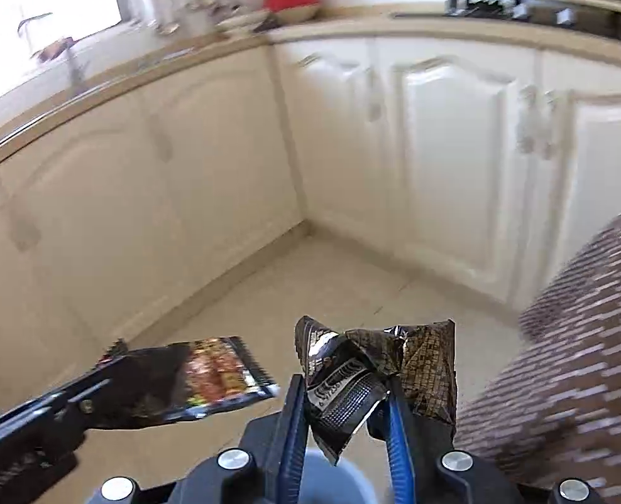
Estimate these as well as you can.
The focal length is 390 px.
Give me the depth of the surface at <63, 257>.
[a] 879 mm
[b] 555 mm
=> a
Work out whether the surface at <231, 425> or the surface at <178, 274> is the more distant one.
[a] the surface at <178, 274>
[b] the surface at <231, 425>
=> a
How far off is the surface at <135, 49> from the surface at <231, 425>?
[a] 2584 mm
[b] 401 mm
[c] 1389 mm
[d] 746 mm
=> c
